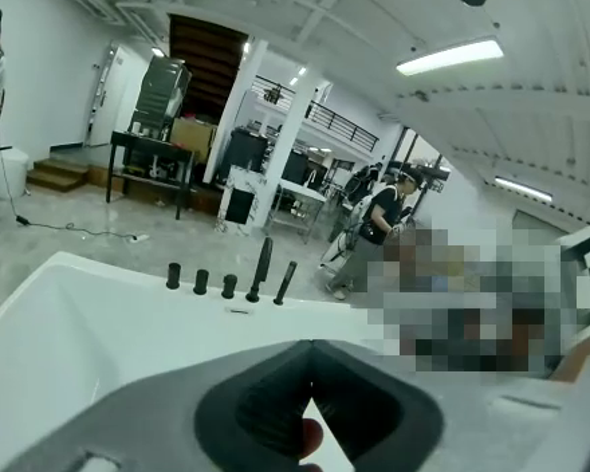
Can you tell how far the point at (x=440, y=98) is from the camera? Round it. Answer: That's 208 centimeters.
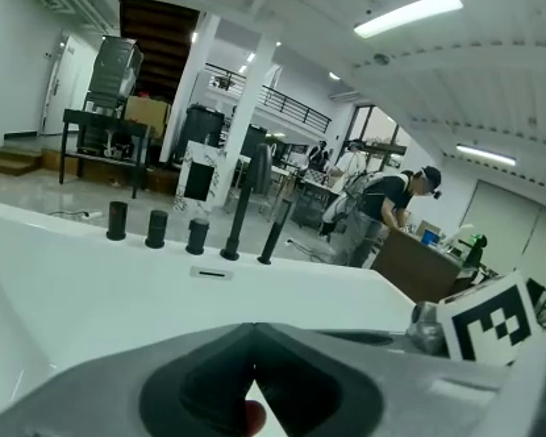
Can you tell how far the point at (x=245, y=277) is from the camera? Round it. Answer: That's 53 centimeters.
